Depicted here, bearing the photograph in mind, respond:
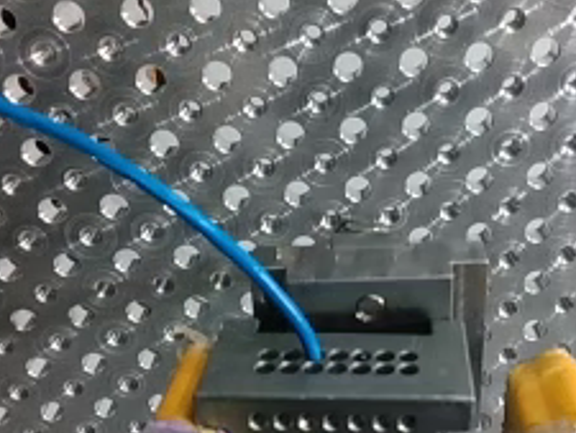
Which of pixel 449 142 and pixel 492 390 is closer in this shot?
pixel 449 142

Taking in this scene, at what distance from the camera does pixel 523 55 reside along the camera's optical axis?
23.2 centimetres

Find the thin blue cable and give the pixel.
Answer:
(80, 147)

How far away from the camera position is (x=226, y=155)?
0.251 metres

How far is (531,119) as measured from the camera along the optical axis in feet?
0.786

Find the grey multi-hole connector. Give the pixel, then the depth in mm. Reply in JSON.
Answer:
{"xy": [336, 390], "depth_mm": 124}

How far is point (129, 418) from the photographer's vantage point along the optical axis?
0.296 meters

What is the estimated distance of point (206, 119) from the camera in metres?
0.247

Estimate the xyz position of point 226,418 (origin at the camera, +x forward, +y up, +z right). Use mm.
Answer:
(124, -32, -10)

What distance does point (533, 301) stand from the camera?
0.265 m

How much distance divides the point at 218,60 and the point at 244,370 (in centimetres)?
13.3

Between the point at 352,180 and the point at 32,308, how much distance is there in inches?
4.76

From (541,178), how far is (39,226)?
0.545 ft

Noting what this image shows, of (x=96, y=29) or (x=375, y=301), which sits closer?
(x=375, y=301)

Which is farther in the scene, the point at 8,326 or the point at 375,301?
the point at 8,326

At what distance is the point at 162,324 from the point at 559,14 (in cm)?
16.7

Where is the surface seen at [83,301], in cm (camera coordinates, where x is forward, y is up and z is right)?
(27.6, -3.0, -7.1)

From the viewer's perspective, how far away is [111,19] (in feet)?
0.776

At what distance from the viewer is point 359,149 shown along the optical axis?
9.74 inches
